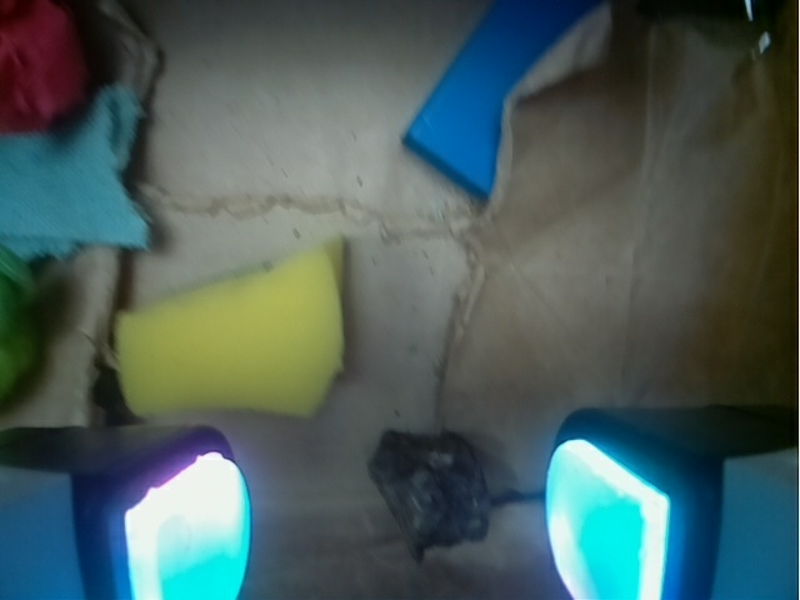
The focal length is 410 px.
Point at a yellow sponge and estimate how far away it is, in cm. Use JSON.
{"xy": [254, 340], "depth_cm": 10.1}
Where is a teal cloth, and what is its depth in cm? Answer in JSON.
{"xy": [65, 200], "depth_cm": 10.6}
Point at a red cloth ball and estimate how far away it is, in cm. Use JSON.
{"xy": [43, 65], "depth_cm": 8.2}
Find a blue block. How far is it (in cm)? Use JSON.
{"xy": [454, 131], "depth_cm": 10.6}
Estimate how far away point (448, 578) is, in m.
0.125
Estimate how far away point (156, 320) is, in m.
0.098
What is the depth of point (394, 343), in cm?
13.4
